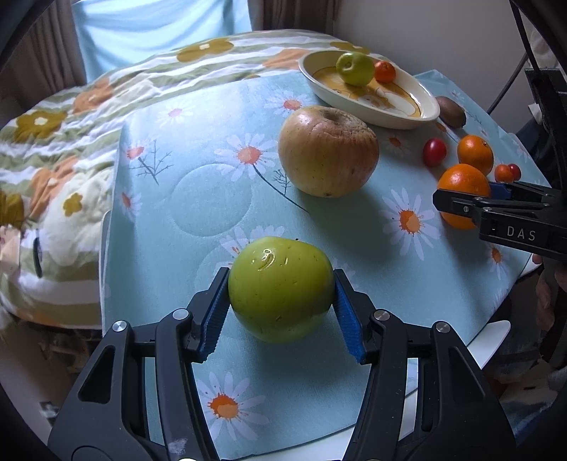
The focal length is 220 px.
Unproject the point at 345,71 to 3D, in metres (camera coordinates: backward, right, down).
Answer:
(-0.234, 0.084, -0.193)

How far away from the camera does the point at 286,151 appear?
137mm

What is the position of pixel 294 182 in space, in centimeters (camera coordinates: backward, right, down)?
(-15.2, 0.9, -2.4)

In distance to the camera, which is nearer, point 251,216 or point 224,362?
point 224,362

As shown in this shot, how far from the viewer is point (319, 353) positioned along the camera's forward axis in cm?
11.7

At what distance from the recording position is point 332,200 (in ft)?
0.566

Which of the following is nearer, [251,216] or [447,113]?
[251,216]

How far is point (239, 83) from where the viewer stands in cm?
26.3

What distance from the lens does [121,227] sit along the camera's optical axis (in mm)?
134

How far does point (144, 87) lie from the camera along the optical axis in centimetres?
59.1

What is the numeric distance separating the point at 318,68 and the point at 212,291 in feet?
1.061

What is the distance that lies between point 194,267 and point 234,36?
116.9 centimetres

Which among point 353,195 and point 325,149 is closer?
point 325,149

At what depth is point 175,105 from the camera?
0.237 meters

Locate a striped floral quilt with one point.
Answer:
(71, 117)

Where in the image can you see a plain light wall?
[425,32]

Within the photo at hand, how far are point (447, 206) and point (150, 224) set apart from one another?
24.2 centimetres

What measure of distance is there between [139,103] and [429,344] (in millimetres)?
856

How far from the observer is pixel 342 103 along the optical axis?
19.8 centimetres
